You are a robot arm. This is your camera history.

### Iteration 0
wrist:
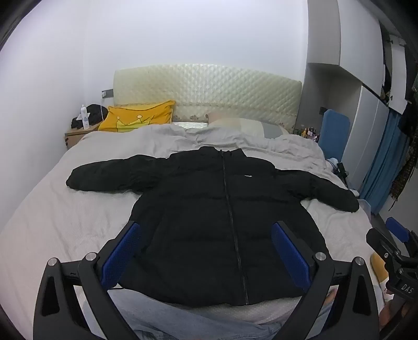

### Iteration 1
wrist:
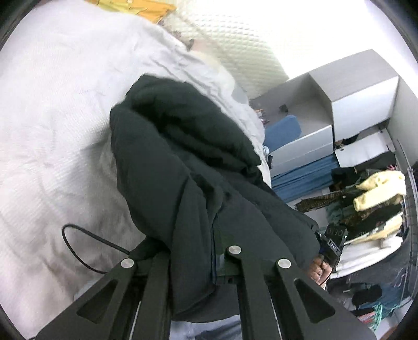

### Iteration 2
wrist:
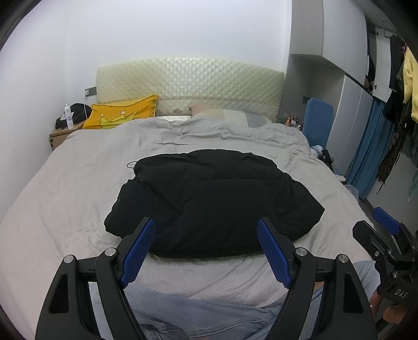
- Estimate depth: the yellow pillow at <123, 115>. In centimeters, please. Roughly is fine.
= 106
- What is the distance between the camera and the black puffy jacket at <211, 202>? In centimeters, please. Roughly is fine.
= 34
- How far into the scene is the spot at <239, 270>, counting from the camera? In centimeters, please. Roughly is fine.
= 33
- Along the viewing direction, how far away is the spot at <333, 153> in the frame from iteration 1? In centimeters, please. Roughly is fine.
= 171
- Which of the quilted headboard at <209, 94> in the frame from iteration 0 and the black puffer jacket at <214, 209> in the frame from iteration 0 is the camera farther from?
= quilted headboard
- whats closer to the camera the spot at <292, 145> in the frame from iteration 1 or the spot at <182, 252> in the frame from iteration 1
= spot at <182, 252> in the frame from iteration 1
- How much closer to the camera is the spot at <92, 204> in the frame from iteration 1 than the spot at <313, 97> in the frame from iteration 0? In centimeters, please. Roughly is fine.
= 97
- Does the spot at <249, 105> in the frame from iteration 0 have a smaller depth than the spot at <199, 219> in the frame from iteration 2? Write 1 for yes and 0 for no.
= 0
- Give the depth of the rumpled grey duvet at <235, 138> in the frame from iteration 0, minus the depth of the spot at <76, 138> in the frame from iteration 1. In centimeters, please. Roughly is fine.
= 67
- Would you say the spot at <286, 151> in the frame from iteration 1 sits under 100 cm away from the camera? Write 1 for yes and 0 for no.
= 0
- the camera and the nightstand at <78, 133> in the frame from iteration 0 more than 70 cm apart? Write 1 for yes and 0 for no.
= 1
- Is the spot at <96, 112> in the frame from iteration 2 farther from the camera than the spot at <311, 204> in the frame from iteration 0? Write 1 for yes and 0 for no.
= 1
